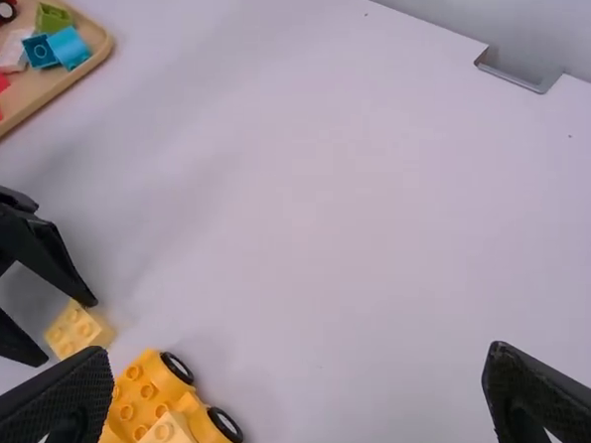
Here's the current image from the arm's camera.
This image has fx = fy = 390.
range to pixel (590, 351):
0.22 metres
sensor-to-pixel (100, 95) distance:
0.41 metres
depth to pixel (533, 412):
0.07 metres
pixel (373, 215) z-depth:
0.29 metres
camera depth of pixel (422, 307):
0.25 metres
proximity winner pixel (87, 333) vs pixel (419, 439):
pixel (419, 439)
dist pixel (100, 95) to pixel (373, 215):
0.32 metres
pixel (590, 351) ↔ pixel (87, 333) distance:
0.31 metres
